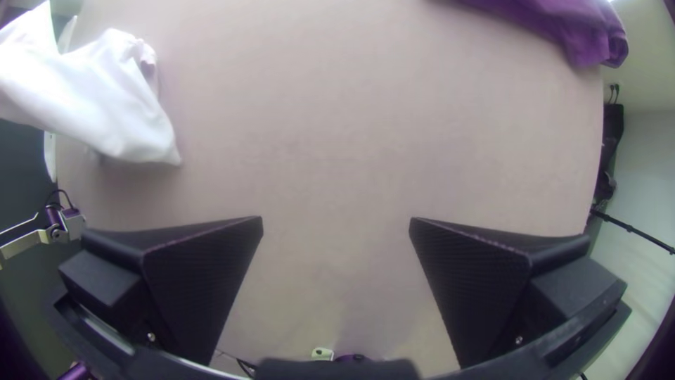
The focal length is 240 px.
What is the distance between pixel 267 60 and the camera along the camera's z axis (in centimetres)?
20.8

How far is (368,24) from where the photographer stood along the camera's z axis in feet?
0.627

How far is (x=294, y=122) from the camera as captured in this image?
0.210m

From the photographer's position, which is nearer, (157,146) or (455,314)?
(455,314)

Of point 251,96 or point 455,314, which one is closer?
point 455,314

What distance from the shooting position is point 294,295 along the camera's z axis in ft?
0.760

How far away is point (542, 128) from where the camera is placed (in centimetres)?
17.4

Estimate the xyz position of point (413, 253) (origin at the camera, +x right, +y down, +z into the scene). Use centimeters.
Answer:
(7.0, 8.7, 20.8)

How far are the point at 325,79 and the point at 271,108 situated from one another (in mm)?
56

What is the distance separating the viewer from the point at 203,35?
0.215m

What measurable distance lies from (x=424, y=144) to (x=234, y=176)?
0.595ft

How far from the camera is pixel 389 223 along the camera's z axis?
0.208 m

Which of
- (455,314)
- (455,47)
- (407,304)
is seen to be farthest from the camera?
(407,304)

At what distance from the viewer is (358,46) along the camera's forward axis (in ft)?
0.639

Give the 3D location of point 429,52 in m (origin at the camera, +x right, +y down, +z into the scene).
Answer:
(0.080, -0.095, 0.186)

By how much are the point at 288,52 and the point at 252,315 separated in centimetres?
30.5

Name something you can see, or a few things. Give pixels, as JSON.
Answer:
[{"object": "shirt", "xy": [92, 98]}]

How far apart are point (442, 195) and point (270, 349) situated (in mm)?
302
